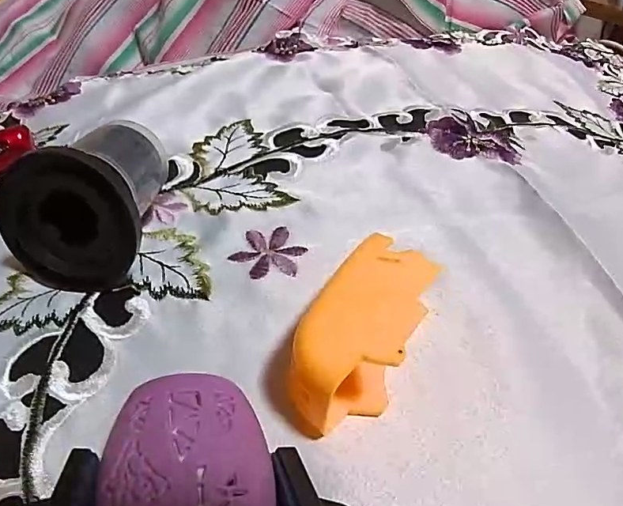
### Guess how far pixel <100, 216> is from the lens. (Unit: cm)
15.5 cm or so.

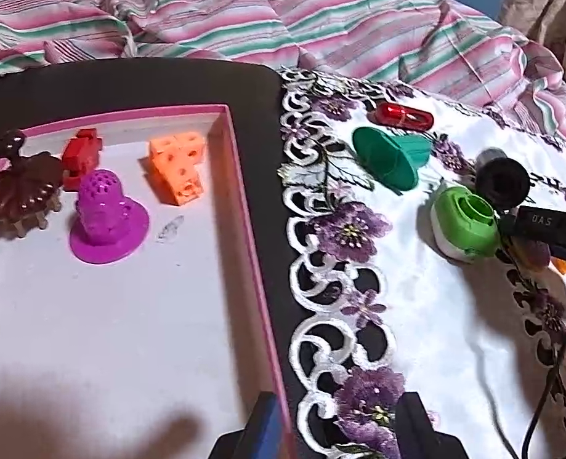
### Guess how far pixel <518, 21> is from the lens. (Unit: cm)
101.3 cm or so.

